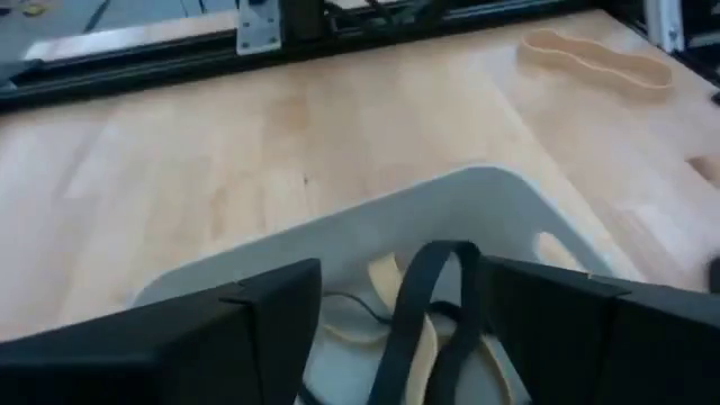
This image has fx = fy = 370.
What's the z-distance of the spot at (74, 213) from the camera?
30.2 centimeters
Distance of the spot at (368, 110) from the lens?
35.2 centimeters
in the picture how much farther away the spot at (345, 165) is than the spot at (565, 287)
23.7 centimeters
